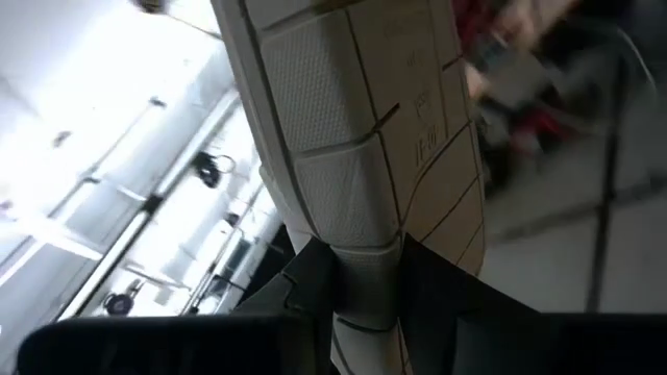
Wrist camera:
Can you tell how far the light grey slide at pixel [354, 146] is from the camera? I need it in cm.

I'd estimate 7.5 cm.

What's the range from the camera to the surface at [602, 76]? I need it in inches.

Roughly 92.4 in from the viewpoint.

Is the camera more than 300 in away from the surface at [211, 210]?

No.

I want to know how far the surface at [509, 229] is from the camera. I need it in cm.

I'd estimate 266.5 cm.

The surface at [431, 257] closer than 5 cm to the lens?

No.

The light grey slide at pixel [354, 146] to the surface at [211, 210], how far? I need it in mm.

Roughly 4798 mm.

